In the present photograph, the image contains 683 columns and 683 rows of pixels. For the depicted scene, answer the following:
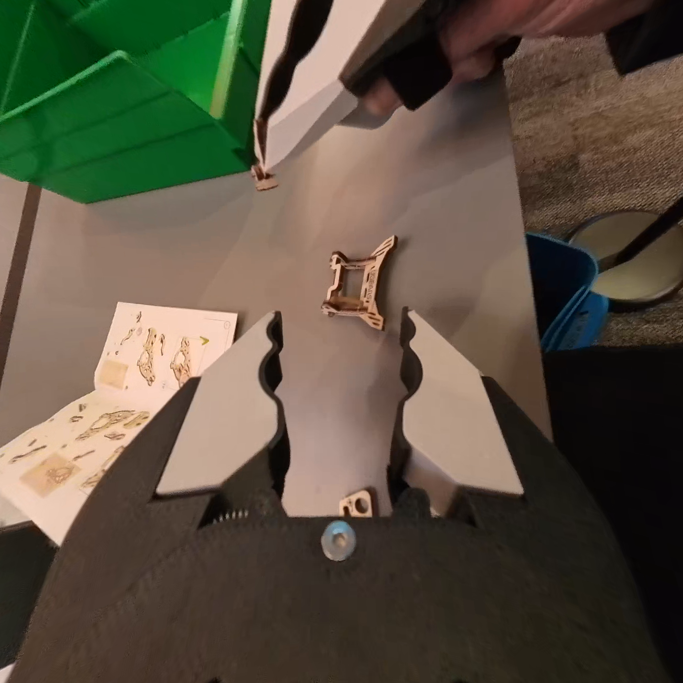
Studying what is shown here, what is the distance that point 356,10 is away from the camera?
0.10 m

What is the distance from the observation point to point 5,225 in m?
0.43

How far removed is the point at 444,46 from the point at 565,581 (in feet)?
0.56

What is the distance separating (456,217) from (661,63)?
3.582 ft

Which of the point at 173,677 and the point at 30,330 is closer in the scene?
the point at 173,677

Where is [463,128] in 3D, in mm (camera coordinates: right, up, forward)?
(75, 131, 176)

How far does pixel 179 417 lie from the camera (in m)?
0.08

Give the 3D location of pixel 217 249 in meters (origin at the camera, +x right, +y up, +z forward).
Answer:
(-0.106, 0.078, 0.244)

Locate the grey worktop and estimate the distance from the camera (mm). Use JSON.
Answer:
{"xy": [185, 258], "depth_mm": 259}

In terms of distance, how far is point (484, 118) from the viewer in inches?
6.75

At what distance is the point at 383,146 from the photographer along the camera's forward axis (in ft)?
0.64

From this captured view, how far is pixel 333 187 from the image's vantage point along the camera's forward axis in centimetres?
20.7

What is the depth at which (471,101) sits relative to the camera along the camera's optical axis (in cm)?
17.6

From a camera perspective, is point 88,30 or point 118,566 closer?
point 118,566

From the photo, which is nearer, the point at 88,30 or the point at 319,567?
the point at 319,567

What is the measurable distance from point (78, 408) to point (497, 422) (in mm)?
327

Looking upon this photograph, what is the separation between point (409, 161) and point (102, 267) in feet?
1.08

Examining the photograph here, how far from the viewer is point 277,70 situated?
5.17 inches
